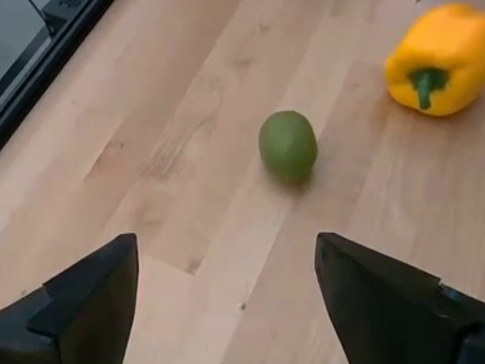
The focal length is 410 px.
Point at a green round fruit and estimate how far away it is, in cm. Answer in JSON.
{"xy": [288, 144], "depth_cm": 31.7}
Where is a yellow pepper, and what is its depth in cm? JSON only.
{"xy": [445, 61], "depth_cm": 29.5}
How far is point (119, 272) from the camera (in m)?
0.087
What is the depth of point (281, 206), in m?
0.337
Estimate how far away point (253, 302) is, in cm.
30.6
